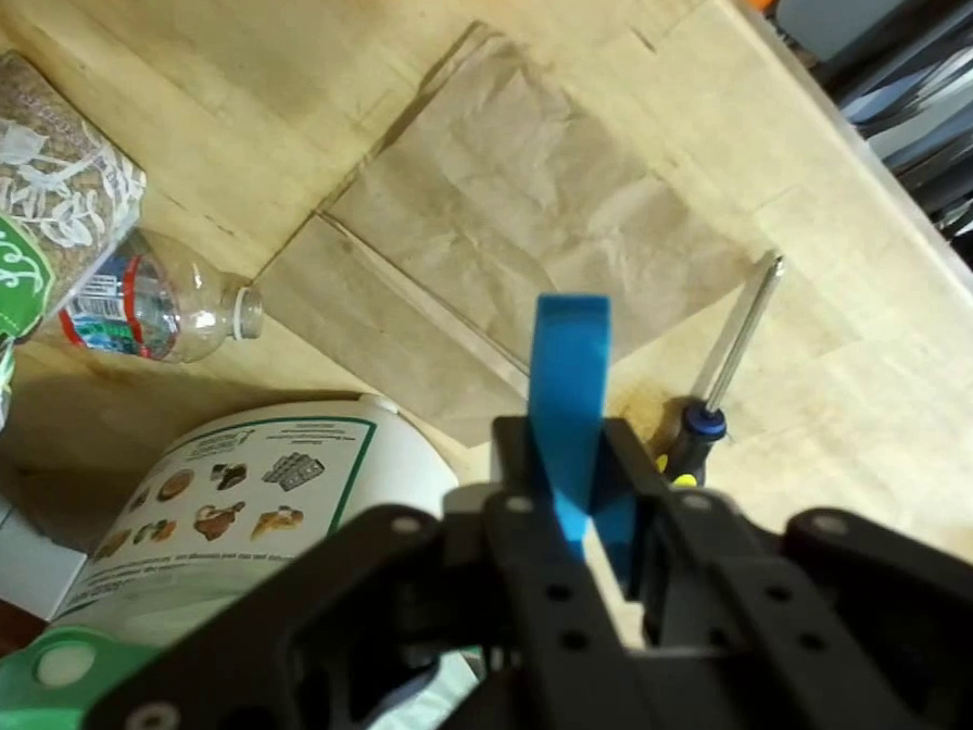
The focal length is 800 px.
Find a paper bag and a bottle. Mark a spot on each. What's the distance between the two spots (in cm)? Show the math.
Paper bag: pixel (548, 211), depth ≈ 35.0 cm
Bottle: pixel (168, 309), depth ≈ 38.4 cm
Gap in the image plane ≈ 18.2 cm
Depth gap = 38.4 - 35.0 = 3.4 cm
Straight-line distance = √(gap in the image plane² + depth gap²) = √(18.2² + 3.4²) = 18.5 cm
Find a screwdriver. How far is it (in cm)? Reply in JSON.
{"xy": [728, 374], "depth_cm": 39.3}
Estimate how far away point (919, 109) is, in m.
0.454
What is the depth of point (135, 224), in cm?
38.3
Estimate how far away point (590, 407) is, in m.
0.155
